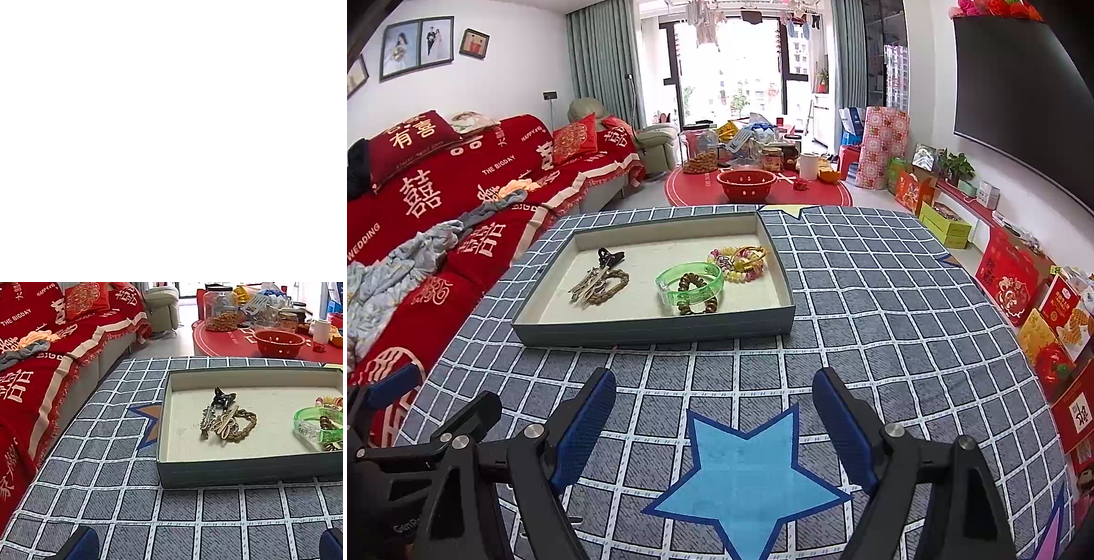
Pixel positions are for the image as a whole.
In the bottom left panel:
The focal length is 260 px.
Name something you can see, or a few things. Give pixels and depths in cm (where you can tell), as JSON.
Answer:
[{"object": "shallow grey tray", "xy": [282, 466], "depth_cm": 22.7}, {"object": "green bangle", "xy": [323, 427]}, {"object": "braided brown bracelet", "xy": [241, 425]}]

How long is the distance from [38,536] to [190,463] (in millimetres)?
167

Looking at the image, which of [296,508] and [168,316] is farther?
[168,316]

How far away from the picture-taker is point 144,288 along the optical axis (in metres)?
3.067

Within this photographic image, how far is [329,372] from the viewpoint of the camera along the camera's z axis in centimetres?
38.1

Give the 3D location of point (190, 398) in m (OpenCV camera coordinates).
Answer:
(0.027, -0.033, 0.389)

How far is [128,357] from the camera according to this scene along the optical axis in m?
2.270

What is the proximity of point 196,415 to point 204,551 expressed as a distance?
0.194 metres

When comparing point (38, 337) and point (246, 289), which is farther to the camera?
point (246, 289)

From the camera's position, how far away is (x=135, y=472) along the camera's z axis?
27.7cm

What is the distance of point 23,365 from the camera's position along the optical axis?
1.002 metres

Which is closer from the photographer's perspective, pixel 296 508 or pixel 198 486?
pixel 296 508

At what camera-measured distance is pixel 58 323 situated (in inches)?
71.80

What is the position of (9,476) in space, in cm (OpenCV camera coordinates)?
(-51.4, 15.5, 70.6)

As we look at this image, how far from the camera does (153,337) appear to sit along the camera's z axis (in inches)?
103.07

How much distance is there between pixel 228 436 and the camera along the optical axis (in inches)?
11.59

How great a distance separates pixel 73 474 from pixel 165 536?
14.2cm

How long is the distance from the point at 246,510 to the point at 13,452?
78.0 cm
